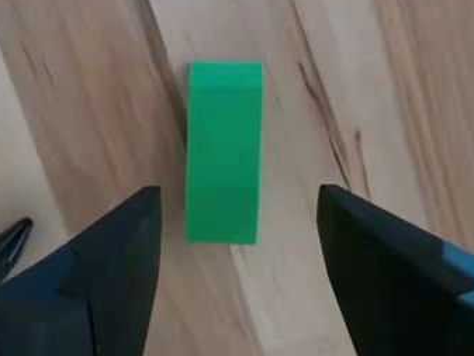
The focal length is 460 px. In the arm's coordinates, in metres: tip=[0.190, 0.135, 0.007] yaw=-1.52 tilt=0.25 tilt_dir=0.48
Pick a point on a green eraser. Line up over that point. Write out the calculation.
Green eraser: at (227, 82)
Going straight down, the gripper lands at: (247, 192)
Error right in the picture ≈ -0.006 m
Error up in the picture ≈ 0.028 m
Picture right, in the arm's axes = (cos(yaw), sin(yaw)) = (cos(-1.52), sin(-1.52)) = (0.051, -0.999)
Picture up, in the arm's axes = (-sin(yaw), cos(yaw)) = (0.999, 0.051)
Move = error right × picture right + error up × picture up = -0.006 × (0.051, -0.999) + 0.028 × (0.999, 0.051) = (0.028, 0.007) m
Goal = tip + move = (0.190, 0.135) + (0.028, 0.007) = (0.218, 0.142) m
Length of the move = √(0.028² + 0.007²) = 0.029 m
Lined up to begin with (within 0.02 m)? 0.029 ≥ 0.02, so no
